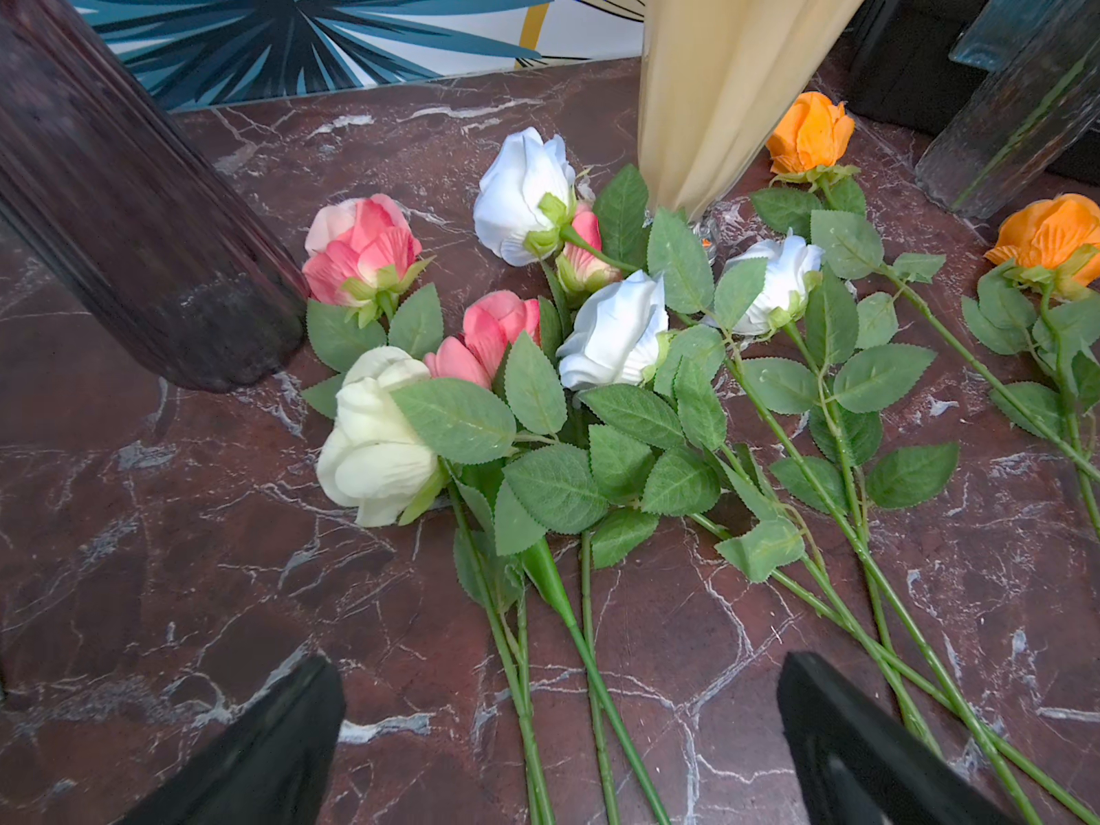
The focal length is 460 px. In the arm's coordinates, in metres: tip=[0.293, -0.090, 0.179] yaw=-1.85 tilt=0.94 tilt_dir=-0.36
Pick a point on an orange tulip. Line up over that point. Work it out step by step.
Orange tulip: pixel (810, 139)
Going straight down, the gripper lands at: (528, 665)
Gap right in the image ≈ 0.217 m
Gap up in the image ≈ 0.356 m
Image right, in the arm's axes = (cos(yaw), sin(yaw)) = (cos(-1.85), sin(-1.85)) = (-0.276, -0.961)
Image up, in the arm's axes = (-sin(yaw), cos(yaw)) = (0.961, -0.276)
Move = gap right * image right + gap up * image up = 0.217 * (-0.276, -0.961) + 0.356 * (0.961, -0.276) = (0.282, -0.307) m
New position = tip + move = (0.293, -0.090) + (0.282, -0.307) = (0.575, -0.397) m
Length of the move = sqrt(0.282^2 + (-0.307)^2) = 0.417 m
Lined up before moving (within 0.02 m)? 0.417 >= 0.02, so no
